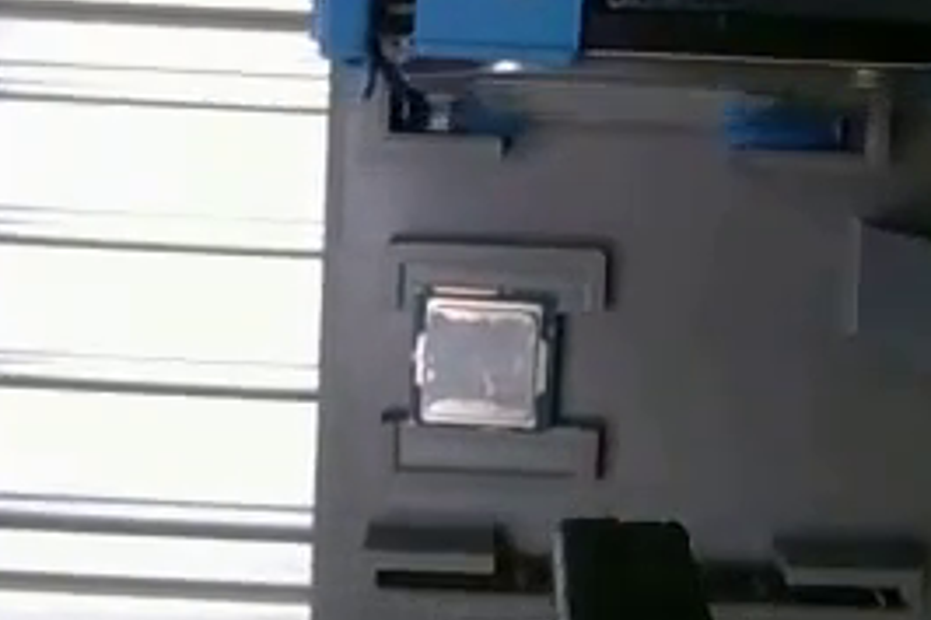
I'm wondering whether the small square silver processor is less wide than 81 mm.
Answer:
yes
Can you tell how far the small square silver processor is from the camera?
Answer:
about 358 mm
